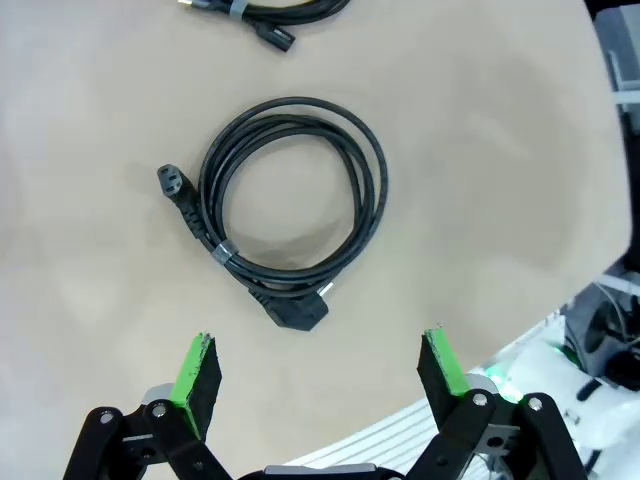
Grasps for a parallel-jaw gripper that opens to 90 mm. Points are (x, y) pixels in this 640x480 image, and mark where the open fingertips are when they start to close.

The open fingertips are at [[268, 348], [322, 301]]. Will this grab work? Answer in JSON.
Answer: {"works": false, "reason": "off_balance"}

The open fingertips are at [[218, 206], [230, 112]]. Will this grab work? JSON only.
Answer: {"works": false, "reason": "finger_hits_object"}

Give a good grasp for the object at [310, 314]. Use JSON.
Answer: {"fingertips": [[305, 148], [317, 90]]}

